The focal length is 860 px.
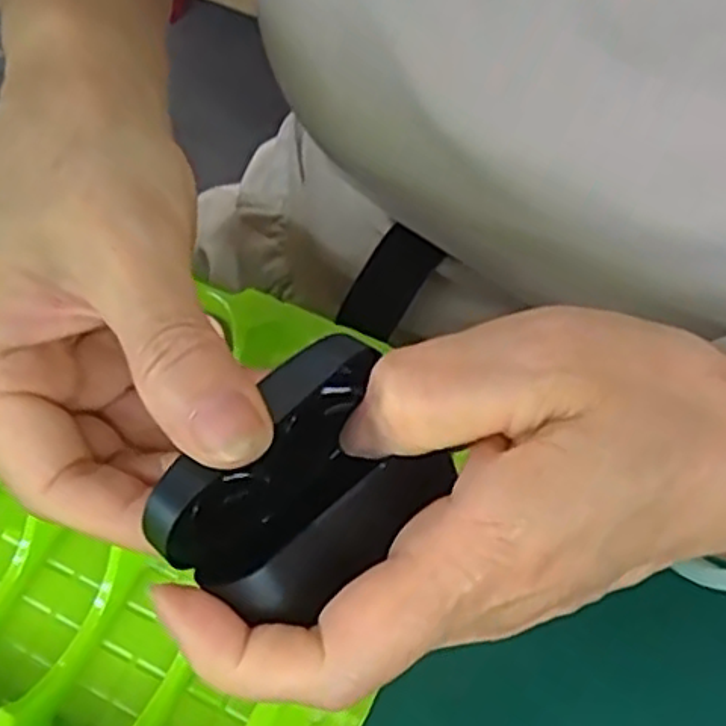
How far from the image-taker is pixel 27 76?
7.99 inches

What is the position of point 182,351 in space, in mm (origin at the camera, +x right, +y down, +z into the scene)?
(-36, -2, 171)

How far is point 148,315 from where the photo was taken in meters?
0.175

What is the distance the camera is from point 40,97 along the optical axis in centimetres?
19.7

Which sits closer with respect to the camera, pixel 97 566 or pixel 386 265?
pixel 97 566

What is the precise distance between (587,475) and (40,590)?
7.12 inches

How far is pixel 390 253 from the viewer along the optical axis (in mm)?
348

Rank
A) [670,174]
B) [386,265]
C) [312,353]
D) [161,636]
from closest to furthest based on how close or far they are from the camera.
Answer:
1. [312,353]
2. [670,174]
3. [161,636]
4. [386,265]

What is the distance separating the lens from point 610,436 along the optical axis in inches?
6.56

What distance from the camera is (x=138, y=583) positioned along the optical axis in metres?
0.259

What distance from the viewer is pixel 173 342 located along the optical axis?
172 mm

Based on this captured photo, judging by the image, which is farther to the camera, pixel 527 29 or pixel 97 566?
pixel 97 566

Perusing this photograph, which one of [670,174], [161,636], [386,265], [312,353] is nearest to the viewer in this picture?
[312,353]

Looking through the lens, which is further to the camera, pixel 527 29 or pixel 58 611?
pixel 58 611

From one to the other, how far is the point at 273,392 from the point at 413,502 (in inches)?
1.49

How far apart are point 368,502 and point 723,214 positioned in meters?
0.119

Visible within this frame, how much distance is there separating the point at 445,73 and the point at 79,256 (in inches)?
4.56

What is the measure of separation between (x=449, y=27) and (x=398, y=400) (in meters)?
0.120

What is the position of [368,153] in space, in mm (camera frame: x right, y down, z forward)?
(1, -67, 295)

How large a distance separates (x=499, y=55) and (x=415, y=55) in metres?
0.025

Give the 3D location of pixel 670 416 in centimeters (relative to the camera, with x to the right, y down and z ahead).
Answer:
(5.9, 1.1, 17.1)

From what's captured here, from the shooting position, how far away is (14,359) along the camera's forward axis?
7.32 inches

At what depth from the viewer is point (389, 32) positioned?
0.251 m
